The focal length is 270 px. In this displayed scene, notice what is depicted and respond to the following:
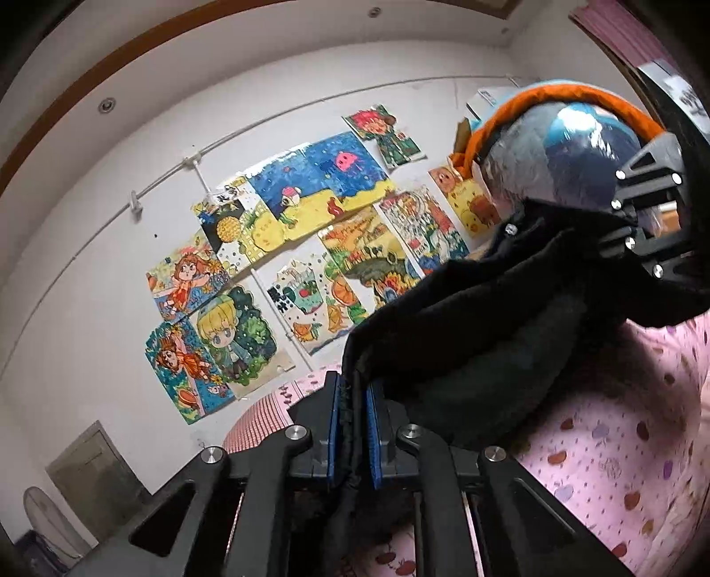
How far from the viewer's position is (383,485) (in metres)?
0.06

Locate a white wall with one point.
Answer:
[112,249]

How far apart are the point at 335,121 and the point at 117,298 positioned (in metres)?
1.19

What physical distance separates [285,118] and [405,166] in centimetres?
57.3

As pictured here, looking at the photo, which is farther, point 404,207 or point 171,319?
point 404,207

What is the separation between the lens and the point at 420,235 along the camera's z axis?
3.420ft

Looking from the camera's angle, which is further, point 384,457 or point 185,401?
point 185,401

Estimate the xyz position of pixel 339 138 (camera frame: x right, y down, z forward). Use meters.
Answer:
(-0.051, -0.726, 1.004)

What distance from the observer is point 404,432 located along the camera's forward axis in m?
0.07

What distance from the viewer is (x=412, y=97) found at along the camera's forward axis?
110.4cm

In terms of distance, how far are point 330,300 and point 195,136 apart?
0.96 m

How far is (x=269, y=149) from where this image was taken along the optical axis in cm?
94.7

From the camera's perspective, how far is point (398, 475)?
0.06 m

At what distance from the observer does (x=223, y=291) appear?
88.1 centimetres

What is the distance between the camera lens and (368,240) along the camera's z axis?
1.00m

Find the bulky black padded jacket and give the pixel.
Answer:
[483,328]

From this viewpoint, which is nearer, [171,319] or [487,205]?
[171,319]

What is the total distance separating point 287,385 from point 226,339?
12.87 inches

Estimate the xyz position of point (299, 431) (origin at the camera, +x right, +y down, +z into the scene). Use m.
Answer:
(-0.015, 0.037, 0.075)
